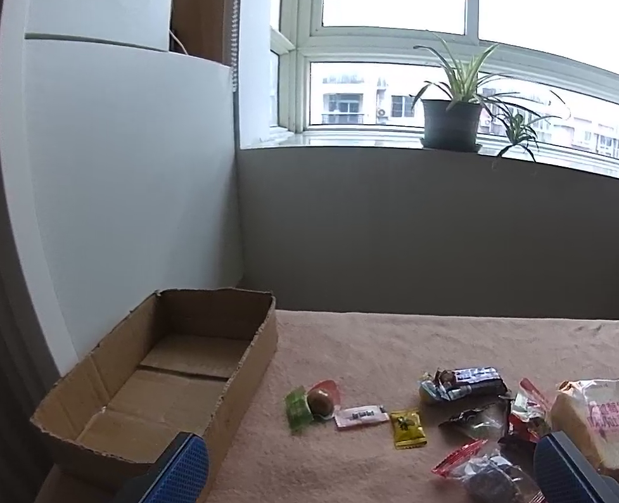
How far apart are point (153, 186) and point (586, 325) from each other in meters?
0.66

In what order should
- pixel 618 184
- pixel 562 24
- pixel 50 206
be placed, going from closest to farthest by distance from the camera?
pixel 50 206 < pixel 618 184 < pixel 562 24

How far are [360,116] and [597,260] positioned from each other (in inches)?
42.60

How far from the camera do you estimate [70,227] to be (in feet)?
1.18

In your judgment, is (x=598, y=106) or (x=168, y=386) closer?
(x=168, y=386)

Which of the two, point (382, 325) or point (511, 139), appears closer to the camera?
point (382, 325)

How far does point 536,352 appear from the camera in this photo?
40.2 cm

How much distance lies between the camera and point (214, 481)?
0.871 feet

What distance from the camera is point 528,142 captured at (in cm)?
64.6

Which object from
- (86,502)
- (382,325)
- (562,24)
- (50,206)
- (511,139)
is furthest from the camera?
(562,24)

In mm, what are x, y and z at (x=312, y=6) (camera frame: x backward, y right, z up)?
(-1375, -33, 1013)

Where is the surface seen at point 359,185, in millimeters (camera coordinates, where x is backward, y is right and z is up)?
(-876, 110, 152)

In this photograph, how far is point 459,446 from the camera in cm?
28.2

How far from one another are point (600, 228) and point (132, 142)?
1.04 metres

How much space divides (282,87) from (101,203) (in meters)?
1.21

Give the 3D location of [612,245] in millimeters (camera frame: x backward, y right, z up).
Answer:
(-812, 795, 53)

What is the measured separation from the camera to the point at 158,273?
561mm

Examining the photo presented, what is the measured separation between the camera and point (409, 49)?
1392 millimetres

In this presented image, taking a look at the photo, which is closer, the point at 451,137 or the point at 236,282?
the point at 451,137

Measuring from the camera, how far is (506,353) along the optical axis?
40.6cm

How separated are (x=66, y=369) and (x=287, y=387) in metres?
0.24

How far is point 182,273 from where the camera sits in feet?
2.10

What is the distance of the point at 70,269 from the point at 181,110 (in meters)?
0.35
